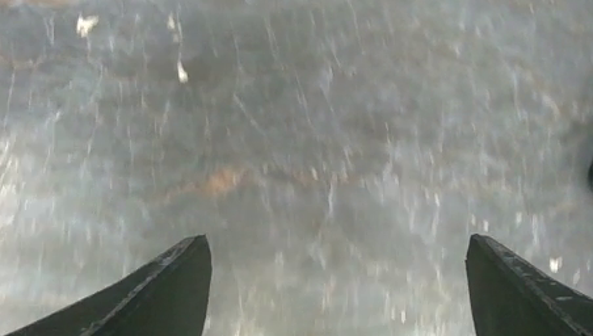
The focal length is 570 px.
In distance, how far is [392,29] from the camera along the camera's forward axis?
32.0cm

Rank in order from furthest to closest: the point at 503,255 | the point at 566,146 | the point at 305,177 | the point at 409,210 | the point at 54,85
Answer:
the point at 566,146 > the point at 409,210 > the point at 305,177 > the point at 54,85 > the point at 503,255

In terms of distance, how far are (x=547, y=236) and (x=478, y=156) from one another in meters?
0.078

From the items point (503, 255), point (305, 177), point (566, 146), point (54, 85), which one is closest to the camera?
point (503, 255)

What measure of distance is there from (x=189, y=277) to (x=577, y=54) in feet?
1.086

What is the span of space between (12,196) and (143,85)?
0.250ft

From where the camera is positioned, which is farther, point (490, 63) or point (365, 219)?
point (490, 63)

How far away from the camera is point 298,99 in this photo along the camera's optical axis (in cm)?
30.4

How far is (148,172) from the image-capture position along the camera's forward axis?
282 millimetres

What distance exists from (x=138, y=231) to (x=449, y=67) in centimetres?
19.7

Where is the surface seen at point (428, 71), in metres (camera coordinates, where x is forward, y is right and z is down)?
(0.329, 0.078, -0.056)

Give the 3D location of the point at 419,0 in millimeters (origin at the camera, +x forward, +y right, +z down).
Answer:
(325, 71, -97)

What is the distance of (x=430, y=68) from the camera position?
1.081ft

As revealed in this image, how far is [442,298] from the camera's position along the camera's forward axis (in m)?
0.338

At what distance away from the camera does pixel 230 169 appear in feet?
0.966

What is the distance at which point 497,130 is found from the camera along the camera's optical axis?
346 millimetres

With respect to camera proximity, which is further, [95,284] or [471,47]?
[471,47]

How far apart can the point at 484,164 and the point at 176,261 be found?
263 millimetres

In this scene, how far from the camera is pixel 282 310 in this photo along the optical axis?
306 mm

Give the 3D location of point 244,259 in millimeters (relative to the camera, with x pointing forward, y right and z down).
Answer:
(298, -26, 48)

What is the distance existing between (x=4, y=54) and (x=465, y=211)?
0.256m

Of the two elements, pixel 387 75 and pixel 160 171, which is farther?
pixel 387 75

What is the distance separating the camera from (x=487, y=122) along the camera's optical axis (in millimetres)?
343
